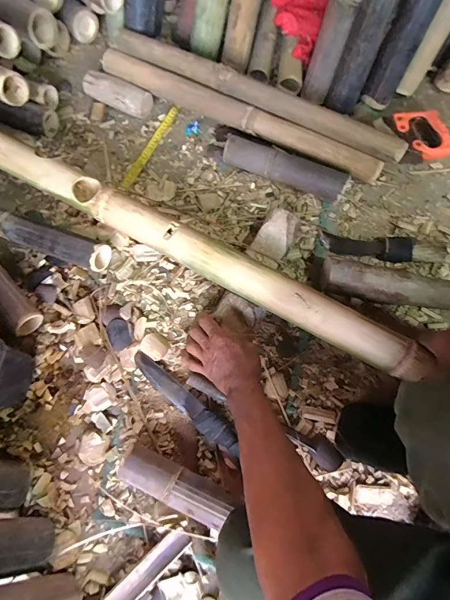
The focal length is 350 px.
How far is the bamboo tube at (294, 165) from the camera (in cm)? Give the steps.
Edge pixels: (224, 146), (344, 189)
True size ≈ 26.6 cm
Size in the image = sqrt((344 - 224)^2 + (189 - 146)^2) = 127 px
Depth = focal length * true size / size in the image = 350 * 26.6 / 127 = 73.3 cm
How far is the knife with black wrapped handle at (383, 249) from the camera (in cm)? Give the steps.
Edge pixels: (321, 244), (447, 253)
True size ≈ 24.8 cm
Size in the image = sqrt((447 - 321)^2 + (253 - 244)^2) = 126 px
Depth = focal length * true size / size in the image = 350 * 24.8 / 126 = 68.9 cm
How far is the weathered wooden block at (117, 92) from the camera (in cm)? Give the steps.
Edge pixels: (83, 78), (151, 109)
True size ≈ 17.6 cm
Size in the image = sqrt((151 - 83)^2 + (109 - 78)^2) = 75 px
Depth = focal length * true size / size in the image = 350 * 17.6 / 75 = 82.1 cm
